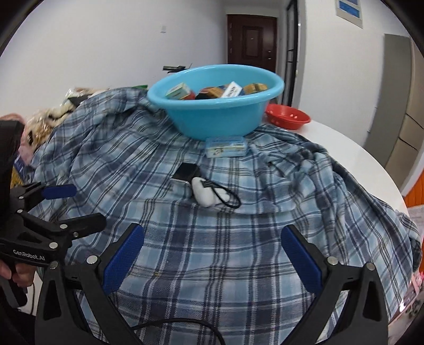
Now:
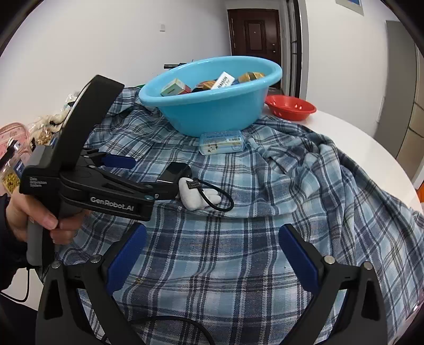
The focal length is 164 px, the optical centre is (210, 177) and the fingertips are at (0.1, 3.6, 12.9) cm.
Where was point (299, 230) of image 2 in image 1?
[298, 226]
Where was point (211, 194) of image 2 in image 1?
[221, 193]
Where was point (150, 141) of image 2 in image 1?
[156, 141]
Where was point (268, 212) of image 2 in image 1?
[272, 210]
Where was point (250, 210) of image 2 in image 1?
[256, 207]
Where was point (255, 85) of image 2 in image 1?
[261, 97]
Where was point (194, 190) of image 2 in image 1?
[208, 189]
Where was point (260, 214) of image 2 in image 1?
[265, 211]
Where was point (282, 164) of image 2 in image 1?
[281, 168]
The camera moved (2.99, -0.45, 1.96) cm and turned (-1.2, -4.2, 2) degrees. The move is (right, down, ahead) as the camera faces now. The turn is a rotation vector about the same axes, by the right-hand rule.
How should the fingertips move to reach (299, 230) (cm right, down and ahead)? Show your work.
Match in image 1: (298, 226)
Lens distortion: too large to triangulate
Depth ≈ 15.2 cm
Right of the camera ≈ 9.6 cm
Down from the camera ≈ 5.7 cm
Offset = (right, down, depth) − fingertips = (9.6, 5.7, 15.2) − (0.1, 3.6, 12.9) = (9.5, 2.1, 2.3) cm
Would the fingertips close on that exact spot? no
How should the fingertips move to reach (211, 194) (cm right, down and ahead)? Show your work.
Match in image 1: (221, 193)
Lens distortion: small
With the camera's turn undone = (221, 193) rotated by (1.2, 4.2, -2) degrees = (234, 189)
Disparity in x = 234 − 211 = 23 px
Pixels from centre = 234 − 210 = 24 px
Depth = (focal length × move right − pixels from centre × move ahead) ÷ disparity = (164 × 2.99 − 24 × 1.96) ÷ 23 = (490.36 − 47.04) ÷ 23 = 443.32 ÷ 23 = 19.3 cm
Right of the camera = (x − centre x) × depth ÷ focal length = (211 − 210) × 19.3 ÷ 164 = 0.1 cm
Down from the camera = (y − centre y) × depth ÷ focal length = (194 − 177) × 19.3 ÷ 164 = 2.0 cm
Offset = (right, down, depth) − fingertips = (0.1, 2.0, 19.3) − (0.1, 3.6, 12.9) = (0.0, -1.6, 6.4) cm
Would the fingertips close on that exact spot? no
